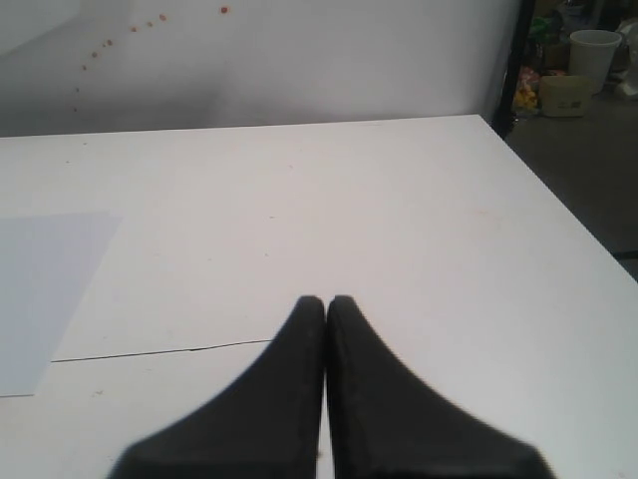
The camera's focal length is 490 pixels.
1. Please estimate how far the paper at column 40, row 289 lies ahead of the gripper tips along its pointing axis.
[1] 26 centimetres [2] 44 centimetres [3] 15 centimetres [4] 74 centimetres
[1]
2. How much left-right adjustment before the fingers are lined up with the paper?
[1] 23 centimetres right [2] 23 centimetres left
[2]
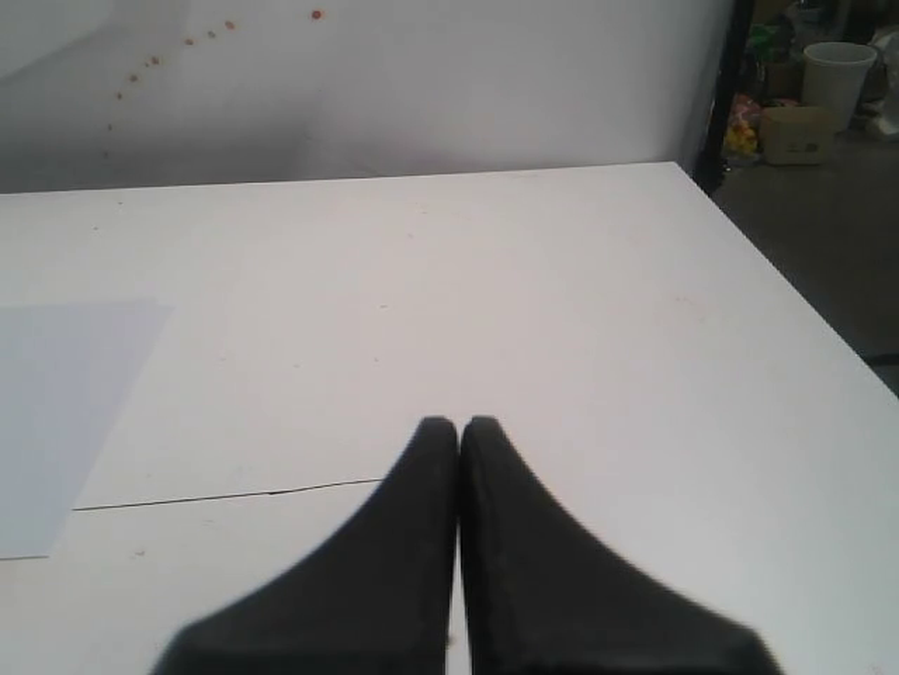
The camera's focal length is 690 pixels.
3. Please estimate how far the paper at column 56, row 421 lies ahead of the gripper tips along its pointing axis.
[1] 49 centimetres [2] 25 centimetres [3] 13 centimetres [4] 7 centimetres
[2]
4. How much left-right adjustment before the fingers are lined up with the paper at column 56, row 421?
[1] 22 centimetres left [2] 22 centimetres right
[1]
